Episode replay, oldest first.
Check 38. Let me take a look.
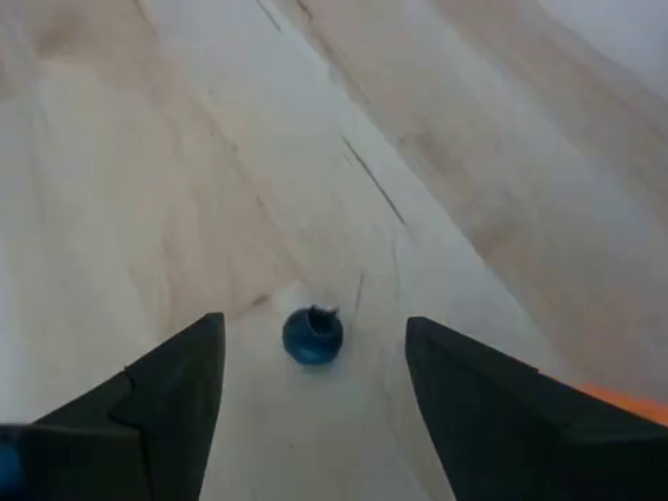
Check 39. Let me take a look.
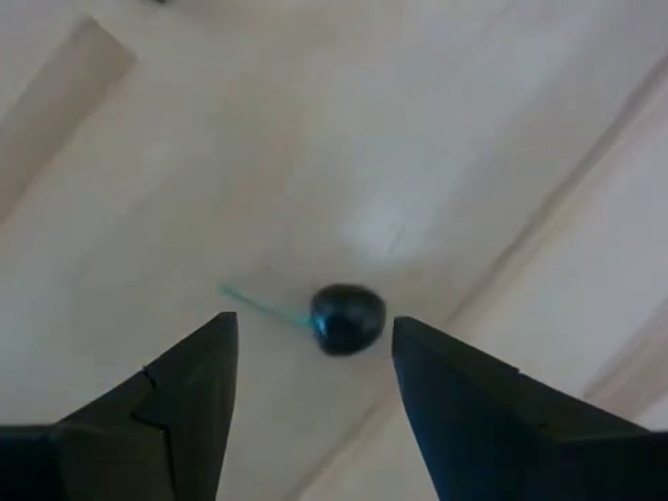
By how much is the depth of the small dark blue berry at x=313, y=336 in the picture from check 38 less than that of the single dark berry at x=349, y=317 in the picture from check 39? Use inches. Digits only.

1.1

